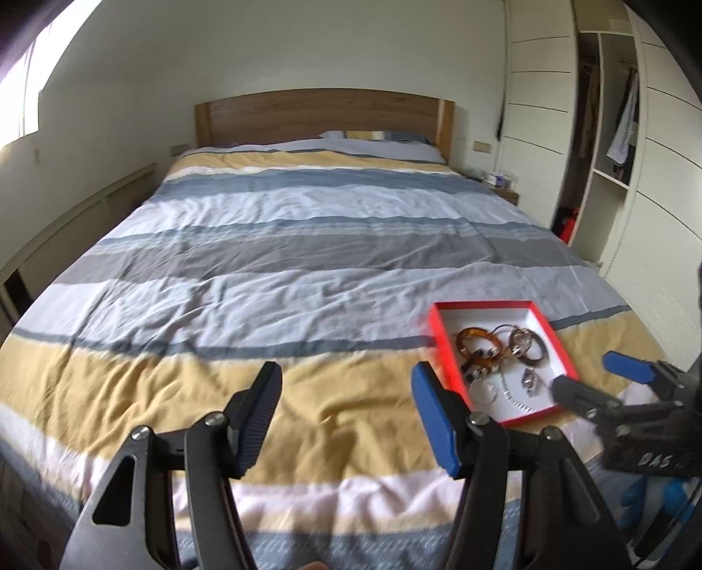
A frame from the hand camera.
the surface at (191, 201) depth (metres): 0.88
the surface at (387, 153) vs the surface at (447, 344) closest: surface at (447, 344)
Euclidean distance the surface at (191, 201) to the surface at (293, 76) (metres): 1.25
